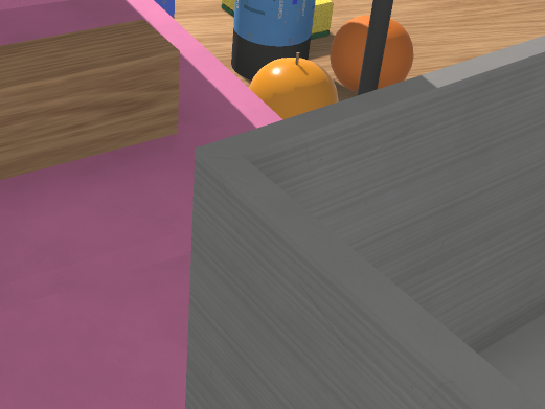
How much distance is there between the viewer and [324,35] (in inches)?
34.50

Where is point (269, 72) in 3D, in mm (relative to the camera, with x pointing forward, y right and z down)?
(665, -3, -108)

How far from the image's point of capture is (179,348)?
48.6 centimetres

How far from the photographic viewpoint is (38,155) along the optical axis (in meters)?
0.39

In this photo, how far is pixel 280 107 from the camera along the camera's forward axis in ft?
2.14

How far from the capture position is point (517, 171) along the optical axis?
0.42 m

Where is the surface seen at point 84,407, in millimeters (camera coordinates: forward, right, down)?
(446, -103, 111)

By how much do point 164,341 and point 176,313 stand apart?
0.03 meters

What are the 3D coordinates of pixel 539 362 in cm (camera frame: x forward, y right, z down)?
(51.9, 16.7, 9.9)

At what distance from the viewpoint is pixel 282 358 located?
28.2 centimetres

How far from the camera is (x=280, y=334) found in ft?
0.91

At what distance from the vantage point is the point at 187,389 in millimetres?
361

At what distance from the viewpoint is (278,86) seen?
65.4cm
